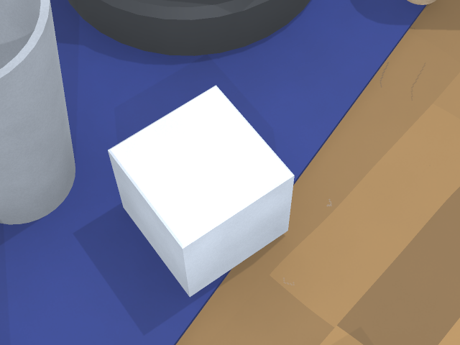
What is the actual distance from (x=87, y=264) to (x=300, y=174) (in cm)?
10.2

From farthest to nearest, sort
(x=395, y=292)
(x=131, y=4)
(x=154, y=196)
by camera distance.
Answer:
(x=131, y=4)
(x=395, y=292)
(x=154, y=196)

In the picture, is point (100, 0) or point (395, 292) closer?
point (395, 292)

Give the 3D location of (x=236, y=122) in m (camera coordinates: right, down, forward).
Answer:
(0.002, -0.020, 0.331)

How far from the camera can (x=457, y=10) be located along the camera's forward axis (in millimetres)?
426

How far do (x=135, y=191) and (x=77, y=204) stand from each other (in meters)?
0.058

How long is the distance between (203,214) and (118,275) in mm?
64

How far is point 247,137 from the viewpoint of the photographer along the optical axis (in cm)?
32.8

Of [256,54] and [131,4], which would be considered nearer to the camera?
[131,4]

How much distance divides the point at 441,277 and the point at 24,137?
7.13 inches

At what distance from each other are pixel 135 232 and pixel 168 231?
0.057 metres

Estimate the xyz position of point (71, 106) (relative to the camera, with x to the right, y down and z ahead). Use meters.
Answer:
(-0.075, -0.031, 0.397)

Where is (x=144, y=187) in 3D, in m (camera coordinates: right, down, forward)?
(-0.032, 0.006, 0.318)

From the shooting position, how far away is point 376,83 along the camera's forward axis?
40.5 cm

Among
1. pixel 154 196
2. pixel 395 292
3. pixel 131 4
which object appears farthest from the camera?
pixel 131 4

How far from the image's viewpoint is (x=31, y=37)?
0.903ft

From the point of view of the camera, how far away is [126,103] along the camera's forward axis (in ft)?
1.305

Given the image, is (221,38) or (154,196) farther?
(221,38)

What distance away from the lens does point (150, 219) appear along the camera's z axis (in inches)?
12.98

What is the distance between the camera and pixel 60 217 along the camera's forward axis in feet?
1.213

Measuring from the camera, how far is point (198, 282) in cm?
34.3

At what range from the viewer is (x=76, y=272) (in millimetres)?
357
